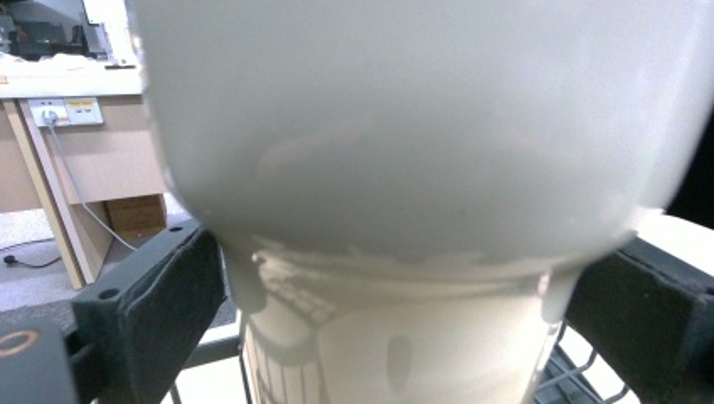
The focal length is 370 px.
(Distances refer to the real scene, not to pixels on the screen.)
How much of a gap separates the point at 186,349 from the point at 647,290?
91 mm

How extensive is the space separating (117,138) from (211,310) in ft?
4.47

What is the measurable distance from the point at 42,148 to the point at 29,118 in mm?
93

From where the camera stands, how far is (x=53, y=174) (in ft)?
3.80

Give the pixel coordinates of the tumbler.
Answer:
(404,169)

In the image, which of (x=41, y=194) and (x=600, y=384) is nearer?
(x=600, y=384)

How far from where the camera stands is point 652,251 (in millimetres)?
71

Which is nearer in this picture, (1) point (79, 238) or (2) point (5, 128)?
(2) point (5, 128)

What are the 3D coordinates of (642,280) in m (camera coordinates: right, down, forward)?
(0.052, 0.014, 0.067)

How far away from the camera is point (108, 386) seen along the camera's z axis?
63mm

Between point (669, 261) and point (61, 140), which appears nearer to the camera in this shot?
point (669, 261)

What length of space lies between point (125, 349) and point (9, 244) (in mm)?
1962

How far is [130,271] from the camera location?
0.07 meters

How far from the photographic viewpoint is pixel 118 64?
1252 mm

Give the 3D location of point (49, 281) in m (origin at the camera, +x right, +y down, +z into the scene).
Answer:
(-1.155, 0.299, 1.362)

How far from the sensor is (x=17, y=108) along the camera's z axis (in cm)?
106.2

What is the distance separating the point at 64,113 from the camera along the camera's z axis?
110.6 centimetres

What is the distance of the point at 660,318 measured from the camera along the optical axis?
6.4cm
